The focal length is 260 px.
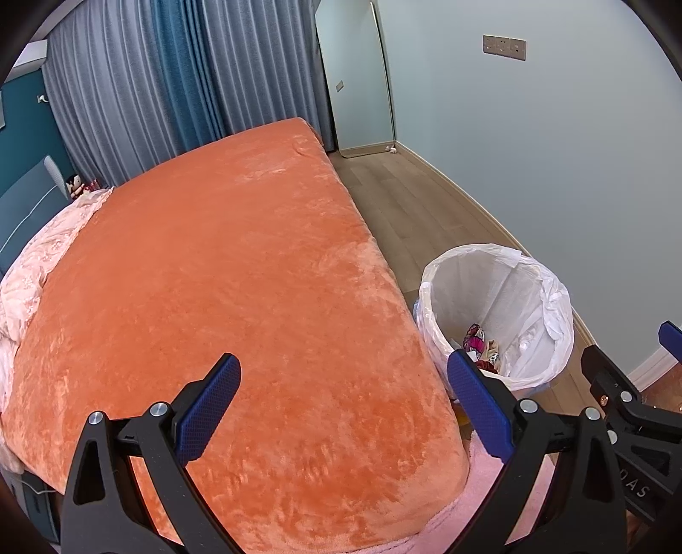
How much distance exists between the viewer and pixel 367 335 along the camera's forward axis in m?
0.350

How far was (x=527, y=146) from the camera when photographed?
2.517 ft

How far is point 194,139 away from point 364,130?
1.386 meters

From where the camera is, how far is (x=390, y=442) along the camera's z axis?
248 millimetres

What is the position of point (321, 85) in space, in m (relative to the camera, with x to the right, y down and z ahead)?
(-0.153, -1.455, 1.601)

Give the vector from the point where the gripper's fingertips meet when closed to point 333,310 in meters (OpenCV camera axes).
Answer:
(-0.013, 0.013, 0.256)

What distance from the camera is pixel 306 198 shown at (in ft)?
2.050

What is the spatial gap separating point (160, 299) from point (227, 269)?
16.9 cm

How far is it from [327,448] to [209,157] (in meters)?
1.295

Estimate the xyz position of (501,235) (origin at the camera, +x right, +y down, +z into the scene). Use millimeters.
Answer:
(783, -206, 1108)

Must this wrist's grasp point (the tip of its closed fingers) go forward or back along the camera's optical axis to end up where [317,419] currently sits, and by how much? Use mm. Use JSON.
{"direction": "forward", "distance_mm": 146}

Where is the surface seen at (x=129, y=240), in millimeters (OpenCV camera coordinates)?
(-712, -122, 662)

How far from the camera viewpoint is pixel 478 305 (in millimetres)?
479

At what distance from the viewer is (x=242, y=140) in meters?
1.160

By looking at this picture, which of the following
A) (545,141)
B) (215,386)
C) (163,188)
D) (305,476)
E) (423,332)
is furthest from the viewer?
(163,188)

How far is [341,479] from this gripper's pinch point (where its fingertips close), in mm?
208

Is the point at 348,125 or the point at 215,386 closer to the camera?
the point at 215,386

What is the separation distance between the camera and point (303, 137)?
3.290ft

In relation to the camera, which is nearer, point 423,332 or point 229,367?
point 229,367

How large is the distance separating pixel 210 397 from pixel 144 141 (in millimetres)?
2357

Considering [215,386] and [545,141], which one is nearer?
[215,386]

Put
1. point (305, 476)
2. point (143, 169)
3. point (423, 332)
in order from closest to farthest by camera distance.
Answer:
point (305, 476), point (423, 332), point (143, 169)

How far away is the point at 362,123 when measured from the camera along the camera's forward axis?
189.4 cm

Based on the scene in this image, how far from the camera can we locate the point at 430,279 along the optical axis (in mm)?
361

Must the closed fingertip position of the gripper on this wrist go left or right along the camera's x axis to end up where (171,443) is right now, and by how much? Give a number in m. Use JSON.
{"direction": "left", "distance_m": 0.050}

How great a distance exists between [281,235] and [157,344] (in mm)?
332

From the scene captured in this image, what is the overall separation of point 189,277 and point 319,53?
75.29 inches
